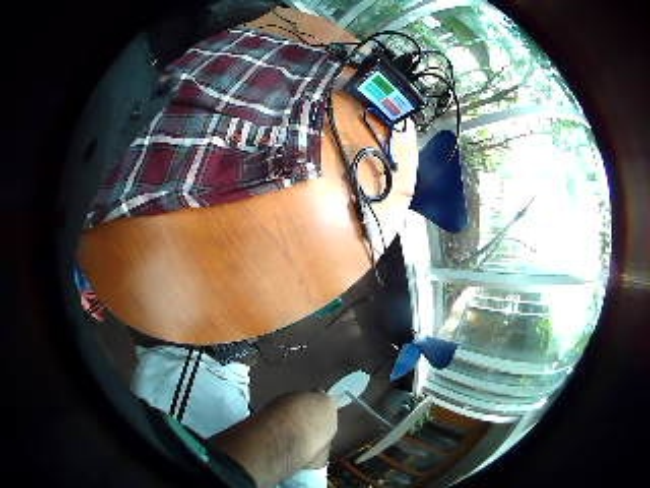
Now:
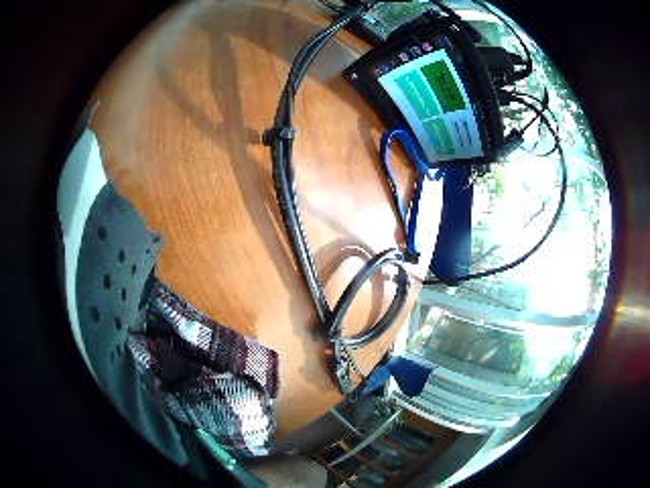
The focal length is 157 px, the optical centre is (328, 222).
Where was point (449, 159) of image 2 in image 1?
[400, 116]
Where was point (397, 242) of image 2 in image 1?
[380, 161]
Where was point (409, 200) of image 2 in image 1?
[386, 145]
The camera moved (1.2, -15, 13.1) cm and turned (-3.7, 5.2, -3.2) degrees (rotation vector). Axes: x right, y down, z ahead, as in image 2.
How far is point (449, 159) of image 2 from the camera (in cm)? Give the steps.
In image 1: (400, 116)
Lens distortion: too large to triangulate
Estimated depth ≈ 13.0 cm
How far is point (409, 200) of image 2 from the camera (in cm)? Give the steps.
In image 1: (386, 145)
Lens distortion: too large to triangulate
Estimated depth ≈ 16.4 cm
